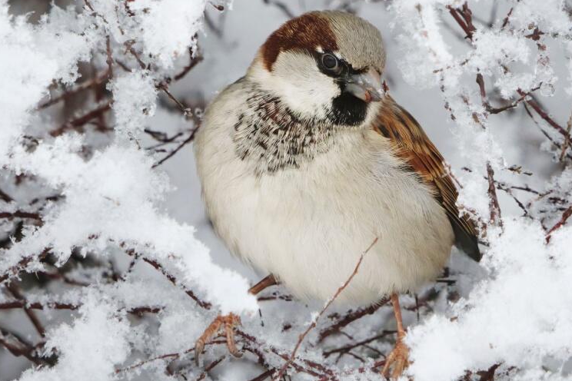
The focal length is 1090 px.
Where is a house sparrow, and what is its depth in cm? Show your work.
Position in the image: (325, 173)
Edge pixels: (272, 34), (405, 366)
Size in the image = √((405 − 272)² + (366 − 34)²) = 358 px
Actual size ≈ 10.9 cm
Depth = focal length × actual size / size in the image = 1090 × 10.9 / 358 = 33.2 cm
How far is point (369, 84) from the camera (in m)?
0.327
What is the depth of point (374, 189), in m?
0.329
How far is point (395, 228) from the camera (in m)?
0.335
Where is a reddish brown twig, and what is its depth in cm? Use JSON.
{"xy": [313, 324], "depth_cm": 28.4}
